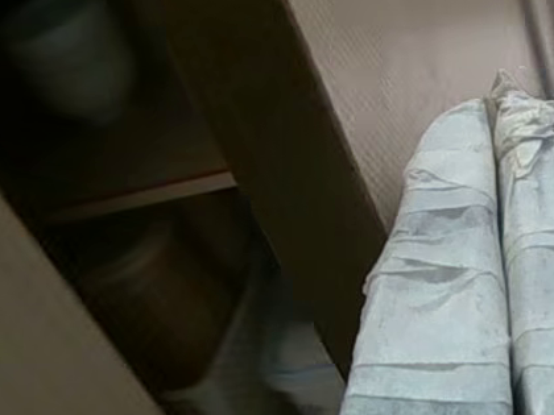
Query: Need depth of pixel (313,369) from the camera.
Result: 836 millimetres
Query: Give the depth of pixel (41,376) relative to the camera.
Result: 831 millimetres
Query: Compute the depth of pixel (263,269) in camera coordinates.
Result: 1041 millimetres
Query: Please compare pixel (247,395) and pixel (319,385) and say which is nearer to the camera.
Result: Pixel (319,385)
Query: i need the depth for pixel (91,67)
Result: 911 millimetres
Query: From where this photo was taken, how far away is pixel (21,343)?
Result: 804 millimetres
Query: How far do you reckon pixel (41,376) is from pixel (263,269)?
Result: 299 millimetres
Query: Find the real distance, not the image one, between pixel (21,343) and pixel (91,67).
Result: 286 millimetres
